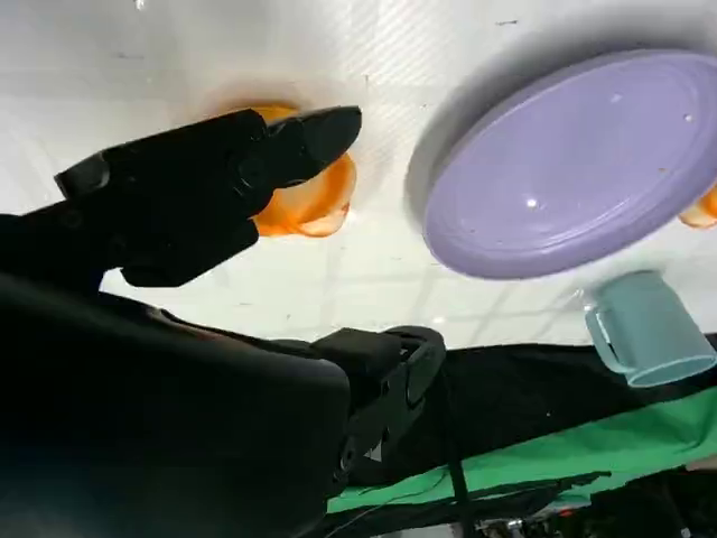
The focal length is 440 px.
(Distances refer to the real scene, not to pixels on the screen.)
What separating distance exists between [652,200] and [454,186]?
15.8cm

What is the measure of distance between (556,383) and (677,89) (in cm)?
73.7

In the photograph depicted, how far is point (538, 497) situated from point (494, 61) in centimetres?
118.4

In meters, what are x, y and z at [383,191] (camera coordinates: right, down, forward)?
(0.016, -0.052, 0.279)

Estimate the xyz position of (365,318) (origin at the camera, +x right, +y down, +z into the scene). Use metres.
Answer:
(0.007, 0.043, 0.421)

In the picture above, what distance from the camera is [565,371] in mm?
883

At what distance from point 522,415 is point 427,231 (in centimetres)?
66.4

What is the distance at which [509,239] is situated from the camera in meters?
0.337

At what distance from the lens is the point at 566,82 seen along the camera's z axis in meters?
0.198

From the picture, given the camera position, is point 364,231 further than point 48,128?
Yes

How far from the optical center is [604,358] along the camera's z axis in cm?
41.7

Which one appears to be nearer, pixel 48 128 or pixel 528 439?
pixel 48 128

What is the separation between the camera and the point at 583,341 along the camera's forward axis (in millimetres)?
568

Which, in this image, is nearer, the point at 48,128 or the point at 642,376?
the point at 48,128

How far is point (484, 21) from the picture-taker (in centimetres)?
19.6

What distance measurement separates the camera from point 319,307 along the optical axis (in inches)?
15.52

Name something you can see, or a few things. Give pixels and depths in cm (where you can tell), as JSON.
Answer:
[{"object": "plate", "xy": [583, 168], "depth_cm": 28.9}, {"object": "bread", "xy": [313, 201]}]

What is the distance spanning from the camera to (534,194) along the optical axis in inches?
11.93
